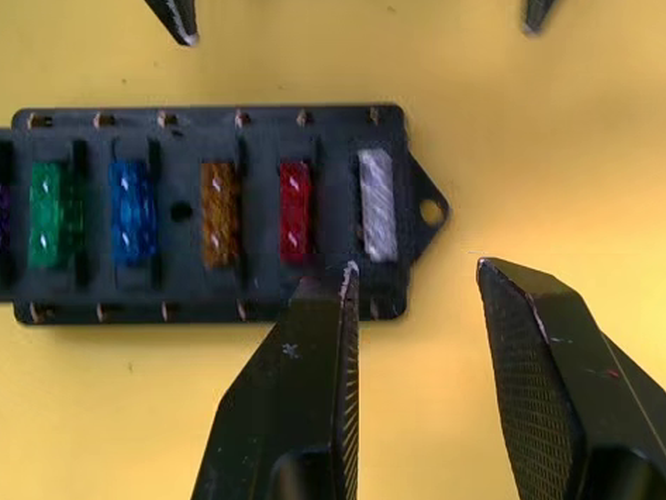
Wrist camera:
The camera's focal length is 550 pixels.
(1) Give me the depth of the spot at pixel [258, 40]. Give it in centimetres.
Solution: approx. 14.2 cm
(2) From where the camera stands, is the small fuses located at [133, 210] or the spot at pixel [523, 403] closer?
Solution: the spot at pixel [523, 403]
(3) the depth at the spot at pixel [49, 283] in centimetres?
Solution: approx. 13.3 cm
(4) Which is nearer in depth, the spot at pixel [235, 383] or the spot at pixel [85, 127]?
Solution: the spot at pixel [235, 383]
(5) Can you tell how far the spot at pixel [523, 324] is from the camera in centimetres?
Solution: approx. 7.5 cm
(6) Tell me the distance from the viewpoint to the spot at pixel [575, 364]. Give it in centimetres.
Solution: approx. 6.4 cm
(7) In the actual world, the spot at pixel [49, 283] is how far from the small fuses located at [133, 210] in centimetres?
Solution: approx. 2.6 cm
